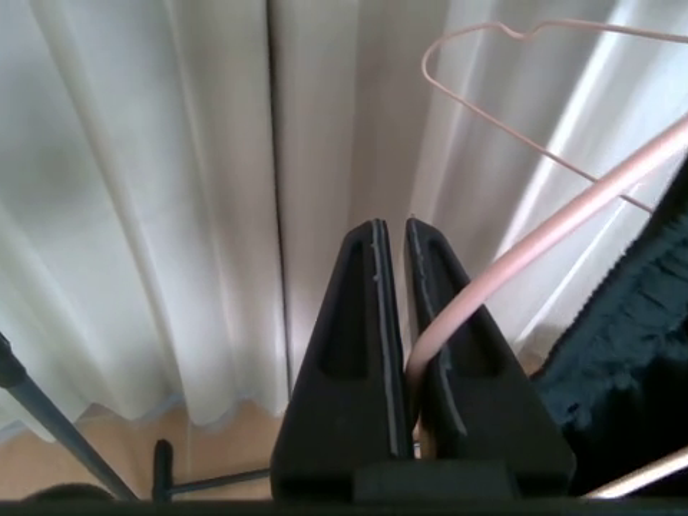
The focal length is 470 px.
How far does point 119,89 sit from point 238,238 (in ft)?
1.02

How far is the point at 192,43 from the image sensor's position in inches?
24.20

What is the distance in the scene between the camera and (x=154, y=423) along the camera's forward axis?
1.26 meters

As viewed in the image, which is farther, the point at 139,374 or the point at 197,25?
the point at 139,374

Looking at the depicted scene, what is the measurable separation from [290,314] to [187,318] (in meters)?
0.21

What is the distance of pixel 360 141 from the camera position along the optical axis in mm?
783

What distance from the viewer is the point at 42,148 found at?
68.7cm

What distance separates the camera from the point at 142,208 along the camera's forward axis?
0.73 meters

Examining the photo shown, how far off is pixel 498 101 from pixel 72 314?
870 millimetres

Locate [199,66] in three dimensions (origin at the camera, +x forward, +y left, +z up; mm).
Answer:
(640, 195, 260)

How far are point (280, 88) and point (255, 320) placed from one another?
20.04 inches

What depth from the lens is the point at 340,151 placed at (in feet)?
2.51

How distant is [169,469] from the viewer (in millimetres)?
1179

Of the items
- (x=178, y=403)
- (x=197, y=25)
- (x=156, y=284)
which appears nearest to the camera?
(x=197, y=25)

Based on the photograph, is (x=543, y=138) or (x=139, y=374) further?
(x=139, y=374)

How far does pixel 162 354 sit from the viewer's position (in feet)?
3.61

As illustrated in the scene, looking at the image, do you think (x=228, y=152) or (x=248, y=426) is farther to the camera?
(x=248, y=426)

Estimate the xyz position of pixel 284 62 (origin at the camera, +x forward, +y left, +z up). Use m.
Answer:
(0.613, 0.077, 0.256)

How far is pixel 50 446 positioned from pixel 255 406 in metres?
0.52

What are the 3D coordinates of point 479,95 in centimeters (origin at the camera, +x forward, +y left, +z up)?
(75.4, -22.1, 26.5)

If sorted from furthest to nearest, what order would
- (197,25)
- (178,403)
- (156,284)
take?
(178,403)
(156,284)
(197,25)

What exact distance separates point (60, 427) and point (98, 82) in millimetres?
511

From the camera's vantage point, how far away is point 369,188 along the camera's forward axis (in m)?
0.82
